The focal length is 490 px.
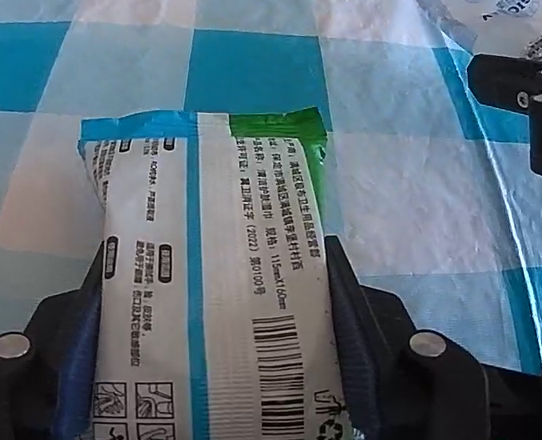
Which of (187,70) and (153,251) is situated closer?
(153,251)

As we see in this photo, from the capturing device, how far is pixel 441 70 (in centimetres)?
20.7

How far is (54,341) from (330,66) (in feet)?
0.523

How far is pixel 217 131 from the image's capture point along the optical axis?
0.442 feet

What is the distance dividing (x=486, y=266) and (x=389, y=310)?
81 millimetres

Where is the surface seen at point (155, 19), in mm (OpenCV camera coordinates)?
(-51, -89, 202)

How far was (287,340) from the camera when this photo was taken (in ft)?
0.324

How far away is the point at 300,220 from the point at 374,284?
4.5cm

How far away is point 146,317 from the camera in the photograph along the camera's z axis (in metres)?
0.096

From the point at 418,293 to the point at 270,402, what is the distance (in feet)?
0.248

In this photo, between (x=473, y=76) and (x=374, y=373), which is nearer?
(x=374, y=373)

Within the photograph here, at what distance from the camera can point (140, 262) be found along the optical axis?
0.339 ft

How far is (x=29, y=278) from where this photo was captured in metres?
0.135

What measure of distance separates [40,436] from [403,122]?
16.6 centimetres

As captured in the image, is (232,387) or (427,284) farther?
(427,284)

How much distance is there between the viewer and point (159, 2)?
0.209 meters

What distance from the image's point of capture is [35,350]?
75 millimetres

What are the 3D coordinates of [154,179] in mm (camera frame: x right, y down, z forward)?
(-29, -10, 118)

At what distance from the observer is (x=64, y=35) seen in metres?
0.190

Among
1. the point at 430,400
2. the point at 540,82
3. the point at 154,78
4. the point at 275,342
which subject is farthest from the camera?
the point at 154,78

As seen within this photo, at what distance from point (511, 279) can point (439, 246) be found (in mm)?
30

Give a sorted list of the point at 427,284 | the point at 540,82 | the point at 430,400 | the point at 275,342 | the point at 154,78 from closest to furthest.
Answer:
the point at 430,400 < the point at 275,342 < the point at 540,82 < the point at 427,284 < the point at 154,78

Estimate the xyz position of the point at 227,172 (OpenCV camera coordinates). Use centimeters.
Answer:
(-1.1, -1.2, 12.4)
